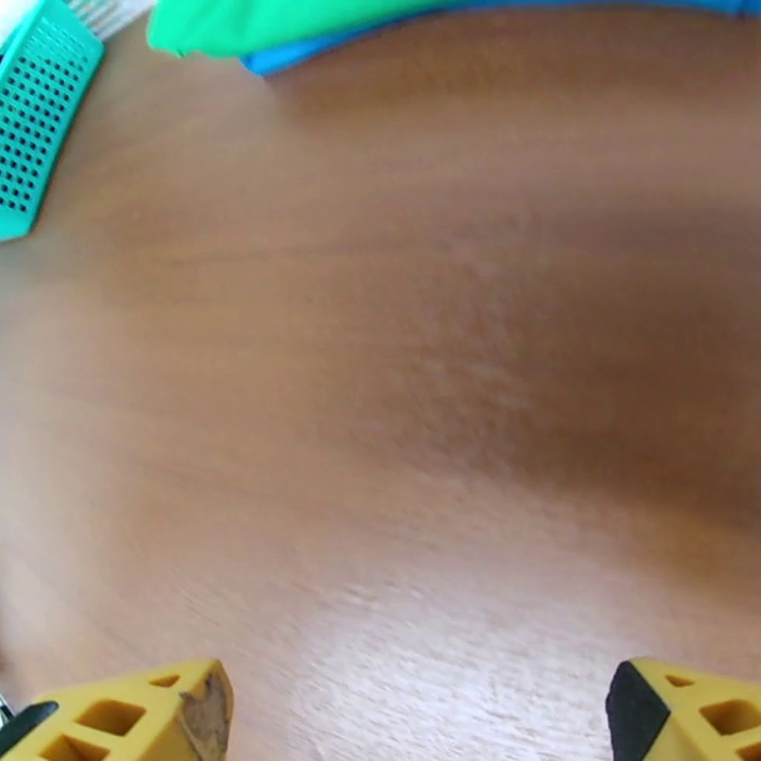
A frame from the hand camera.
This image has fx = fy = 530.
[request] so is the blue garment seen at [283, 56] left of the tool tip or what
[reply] yep
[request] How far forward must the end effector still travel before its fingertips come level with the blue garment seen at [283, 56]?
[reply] 18.8cm
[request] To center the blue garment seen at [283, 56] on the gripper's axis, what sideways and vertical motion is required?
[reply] left 7.1cm, up 14.5cm
